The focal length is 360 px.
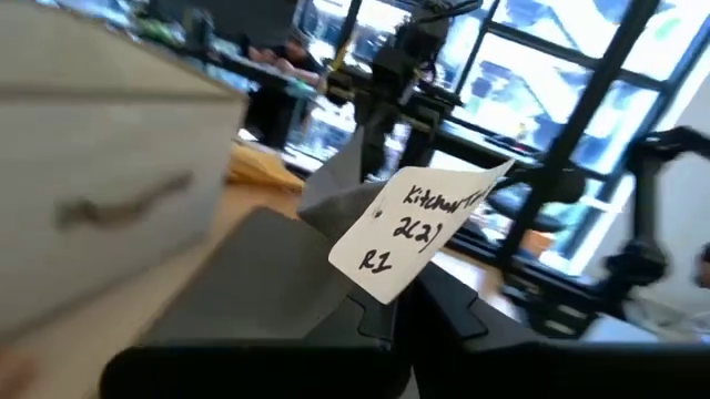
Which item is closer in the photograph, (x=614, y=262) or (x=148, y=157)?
(x=148, y=157)

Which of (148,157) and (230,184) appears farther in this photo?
(230,184)

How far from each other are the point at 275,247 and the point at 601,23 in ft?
11.38

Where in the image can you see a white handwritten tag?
[416, 226]

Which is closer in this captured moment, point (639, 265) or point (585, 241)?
point (639, 265)

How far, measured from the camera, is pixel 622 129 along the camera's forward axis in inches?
115.97

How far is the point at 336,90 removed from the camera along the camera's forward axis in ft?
1.79

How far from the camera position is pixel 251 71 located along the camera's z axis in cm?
218.9

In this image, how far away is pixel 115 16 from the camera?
236.5 cm

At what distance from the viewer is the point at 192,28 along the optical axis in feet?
7.05

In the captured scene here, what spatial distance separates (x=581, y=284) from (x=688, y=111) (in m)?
2.81

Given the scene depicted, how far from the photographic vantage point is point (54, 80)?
1.624 ft

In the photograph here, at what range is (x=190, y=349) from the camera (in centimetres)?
3.6

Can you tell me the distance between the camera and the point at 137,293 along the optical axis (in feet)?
1.27

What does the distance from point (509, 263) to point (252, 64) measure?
1984 mm

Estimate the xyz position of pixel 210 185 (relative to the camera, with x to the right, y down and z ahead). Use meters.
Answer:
(-0.188, -0.022, 0.456)

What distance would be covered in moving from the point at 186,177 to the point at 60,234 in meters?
0.14

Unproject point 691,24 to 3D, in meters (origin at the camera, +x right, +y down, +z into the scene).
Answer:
(2.486, -1.329, 2.659)
